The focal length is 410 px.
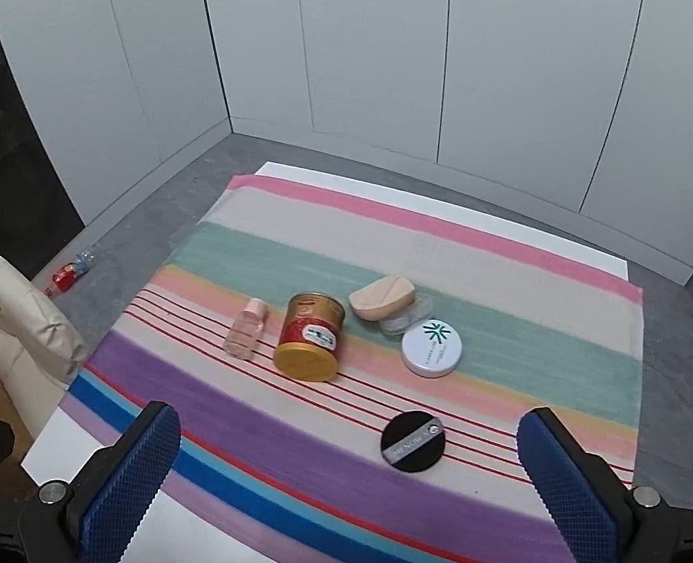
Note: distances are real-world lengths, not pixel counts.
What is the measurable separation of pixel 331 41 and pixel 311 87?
201 mm

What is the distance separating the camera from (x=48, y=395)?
1.332 feet

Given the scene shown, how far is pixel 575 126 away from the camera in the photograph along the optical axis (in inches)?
34.83

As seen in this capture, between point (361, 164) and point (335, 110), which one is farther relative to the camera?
point (361, 164)

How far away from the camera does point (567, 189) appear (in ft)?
3.368

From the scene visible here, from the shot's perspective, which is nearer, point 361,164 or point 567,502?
point 567,502

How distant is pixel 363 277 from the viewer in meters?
0.445

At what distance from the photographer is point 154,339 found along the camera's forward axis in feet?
1.315

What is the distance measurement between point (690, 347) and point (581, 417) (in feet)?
2.968

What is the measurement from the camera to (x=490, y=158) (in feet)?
3.631

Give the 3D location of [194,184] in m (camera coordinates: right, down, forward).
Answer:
(-0.552, -0.354, 1.374)

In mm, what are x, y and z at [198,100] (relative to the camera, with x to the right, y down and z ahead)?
(-565, -698, 1375)

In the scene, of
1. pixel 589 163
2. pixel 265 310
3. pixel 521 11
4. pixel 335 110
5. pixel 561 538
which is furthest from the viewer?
pixel 335 110

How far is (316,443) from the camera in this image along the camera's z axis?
32.6cm

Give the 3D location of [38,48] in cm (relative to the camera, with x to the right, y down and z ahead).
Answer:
(-85.2, -65.4, 73.6)

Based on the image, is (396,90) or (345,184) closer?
(345,184)

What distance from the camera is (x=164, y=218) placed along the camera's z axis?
126.6 centimetres

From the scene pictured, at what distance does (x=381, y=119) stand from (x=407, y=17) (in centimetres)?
36.0

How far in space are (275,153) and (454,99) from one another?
709mm

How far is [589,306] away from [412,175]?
0.988 meters

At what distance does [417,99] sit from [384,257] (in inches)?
32.58

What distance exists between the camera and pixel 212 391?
361 mm

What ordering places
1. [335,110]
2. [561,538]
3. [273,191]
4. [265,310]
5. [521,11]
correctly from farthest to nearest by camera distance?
[335,110], [521,11], [273,191], [265,310], [561,538]
